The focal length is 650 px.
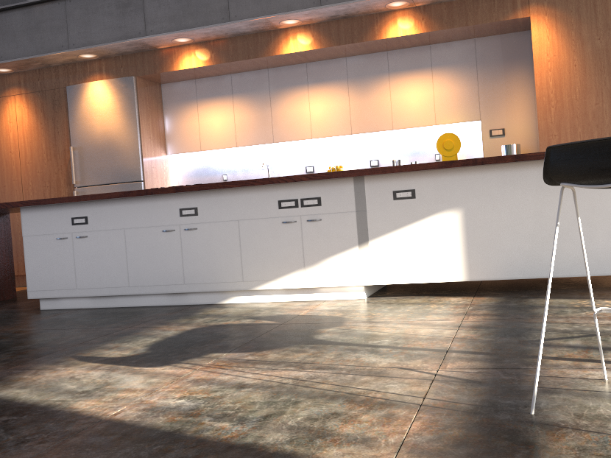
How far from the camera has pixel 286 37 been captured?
23.4ft

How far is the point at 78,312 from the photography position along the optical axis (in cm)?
543

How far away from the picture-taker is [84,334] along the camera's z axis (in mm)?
4271

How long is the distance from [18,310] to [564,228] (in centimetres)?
466

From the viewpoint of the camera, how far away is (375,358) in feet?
9.59

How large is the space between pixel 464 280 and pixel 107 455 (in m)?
3.15

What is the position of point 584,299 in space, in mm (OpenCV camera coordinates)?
(1758, 443, 4063)

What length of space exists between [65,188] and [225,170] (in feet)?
6.46

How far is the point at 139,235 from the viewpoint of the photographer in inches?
213

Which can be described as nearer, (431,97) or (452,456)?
(452,456)

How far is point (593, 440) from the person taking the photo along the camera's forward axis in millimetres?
1756

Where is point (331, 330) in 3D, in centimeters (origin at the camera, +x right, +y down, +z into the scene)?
(15, 58, 371)

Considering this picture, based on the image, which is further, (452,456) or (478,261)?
(478,261)

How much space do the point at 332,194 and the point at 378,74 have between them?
3002mm

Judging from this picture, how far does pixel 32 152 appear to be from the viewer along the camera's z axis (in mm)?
8286

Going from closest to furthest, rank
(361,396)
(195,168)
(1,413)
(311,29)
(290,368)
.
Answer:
(361,396)
(1,413)
(290,368)
(311,29)
(195,168)

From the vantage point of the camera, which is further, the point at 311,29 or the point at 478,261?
the point at 311,29

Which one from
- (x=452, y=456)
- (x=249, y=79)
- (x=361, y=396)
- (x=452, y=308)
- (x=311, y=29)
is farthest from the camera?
(x=249, y=79)

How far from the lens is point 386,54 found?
7.35m

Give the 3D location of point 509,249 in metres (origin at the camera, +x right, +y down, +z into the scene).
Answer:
(1.41, 0.14, 4.48)

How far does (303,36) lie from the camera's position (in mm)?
7087

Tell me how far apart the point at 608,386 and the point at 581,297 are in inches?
81.6

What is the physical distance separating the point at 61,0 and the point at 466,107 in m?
4.72
